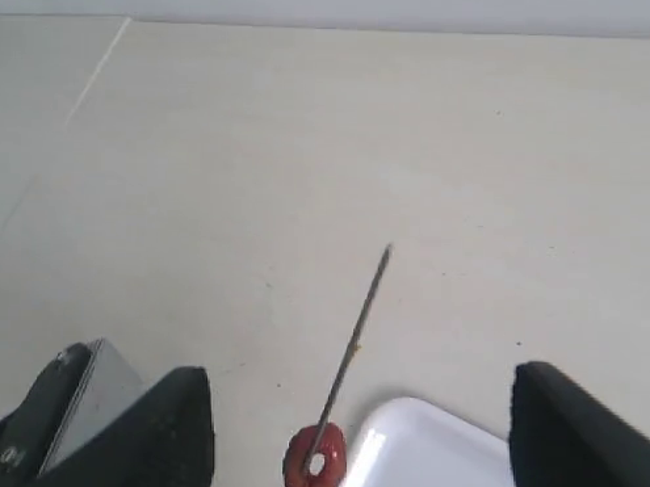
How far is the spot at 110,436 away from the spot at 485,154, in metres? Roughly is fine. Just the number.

0.38

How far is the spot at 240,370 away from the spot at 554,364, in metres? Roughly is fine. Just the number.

0.23

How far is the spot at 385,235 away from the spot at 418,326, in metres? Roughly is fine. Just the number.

0.08

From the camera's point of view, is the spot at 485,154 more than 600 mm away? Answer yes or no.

No

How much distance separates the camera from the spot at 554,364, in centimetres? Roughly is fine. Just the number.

35

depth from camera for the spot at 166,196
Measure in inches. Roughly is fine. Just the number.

25

